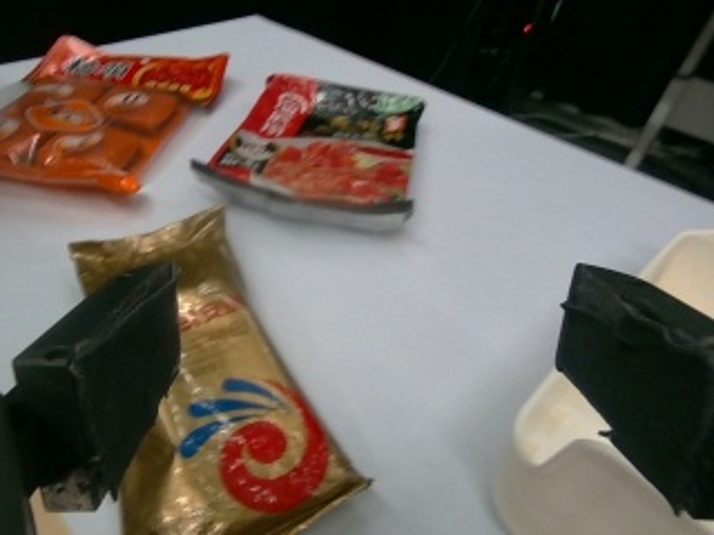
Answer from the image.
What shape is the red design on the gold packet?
A swirl or spiral
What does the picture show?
Black gripper fingers are seen over a white table holding a gold foil packet, two other colourful food packets and a white plastic container.
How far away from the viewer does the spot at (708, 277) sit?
roughly 287 millimetres
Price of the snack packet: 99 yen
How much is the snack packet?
The snack packet costs 99 yen.
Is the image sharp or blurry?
Blurry
